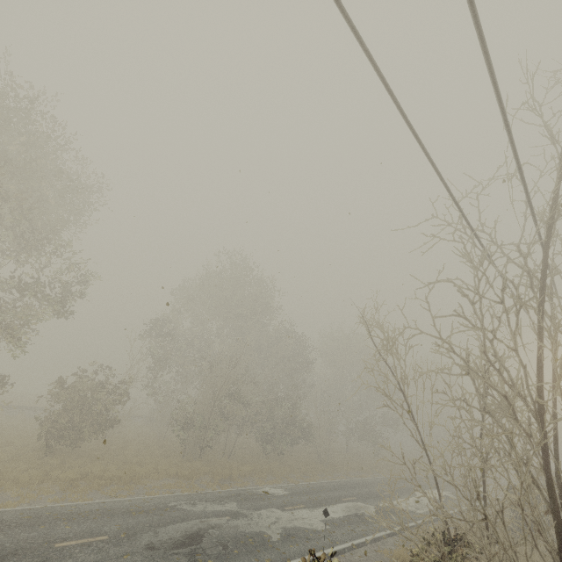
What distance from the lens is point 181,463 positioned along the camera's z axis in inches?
760

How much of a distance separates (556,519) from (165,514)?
1308 cm

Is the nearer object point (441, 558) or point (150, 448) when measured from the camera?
point (441, 558)

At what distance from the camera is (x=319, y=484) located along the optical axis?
20.5 meters

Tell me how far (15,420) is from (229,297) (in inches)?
842

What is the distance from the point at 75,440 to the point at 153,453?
19.4 feet

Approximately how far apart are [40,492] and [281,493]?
12.1 m

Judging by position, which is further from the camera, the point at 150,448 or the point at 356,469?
the point at 356,469

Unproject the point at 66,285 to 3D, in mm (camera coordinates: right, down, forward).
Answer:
(-12583, 283, 16469)

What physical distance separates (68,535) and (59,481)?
5.34 meters

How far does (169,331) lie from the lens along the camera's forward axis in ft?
84.0

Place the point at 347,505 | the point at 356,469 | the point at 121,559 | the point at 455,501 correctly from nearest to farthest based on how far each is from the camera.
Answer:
the point at 121,559, the point at 347,505, the point at 455,501, the point at 356,469

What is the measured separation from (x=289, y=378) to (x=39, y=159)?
28574 millimetres

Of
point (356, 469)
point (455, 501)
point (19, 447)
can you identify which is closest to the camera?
point (19, 447)

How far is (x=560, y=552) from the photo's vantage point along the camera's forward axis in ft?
18.1

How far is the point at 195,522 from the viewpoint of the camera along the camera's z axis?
37.6 ft

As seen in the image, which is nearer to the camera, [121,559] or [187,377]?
[121,559]

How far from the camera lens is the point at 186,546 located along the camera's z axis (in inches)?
382

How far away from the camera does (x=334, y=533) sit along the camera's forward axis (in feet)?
41.9

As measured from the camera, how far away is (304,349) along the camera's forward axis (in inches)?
1211

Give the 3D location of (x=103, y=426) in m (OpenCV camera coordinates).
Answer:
(-11.64, 9.51, 18.39)
